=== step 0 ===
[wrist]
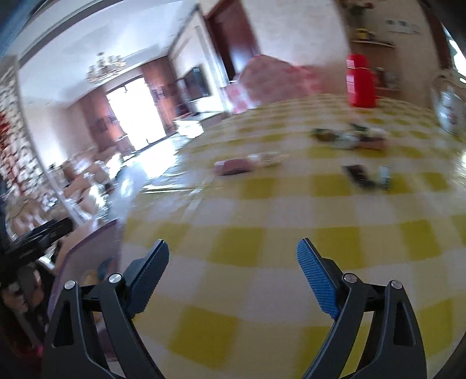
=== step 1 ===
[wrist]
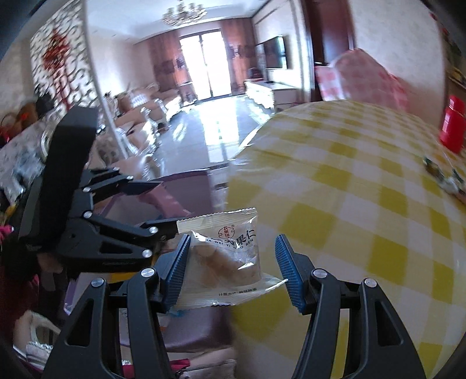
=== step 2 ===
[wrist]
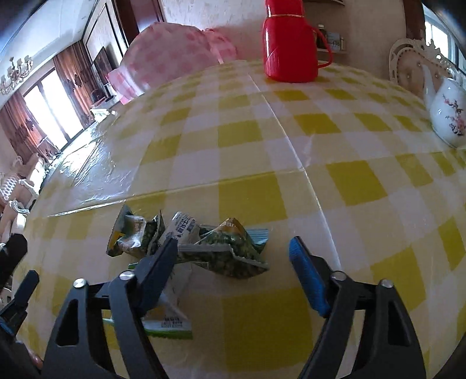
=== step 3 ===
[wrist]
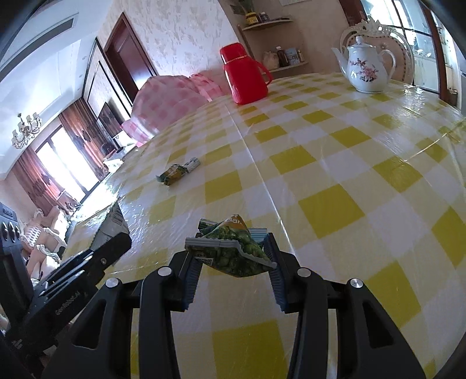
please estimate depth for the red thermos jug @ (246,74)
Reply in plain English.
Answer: I'd say 50.8 cm.
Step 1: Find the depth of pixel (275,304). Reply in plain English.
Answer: It's 13.7 cm away.
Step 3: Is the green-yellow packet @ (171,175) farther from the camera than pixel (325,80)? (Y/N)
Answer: N
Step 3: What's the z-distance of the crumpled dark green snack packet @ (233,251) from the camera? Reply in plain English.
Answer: The camera is 9.3 cm from the crumpled dark green snack packet @ (233,251).
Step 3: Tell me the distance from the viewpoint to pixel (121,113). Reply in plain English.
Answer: 242.5 cm.
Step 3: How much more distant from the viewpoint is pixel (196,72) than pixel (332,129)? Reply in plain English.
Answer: Depth difference is 92.8 cm.
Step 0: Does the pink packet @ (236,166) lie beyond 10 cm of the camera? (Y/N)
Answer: Y
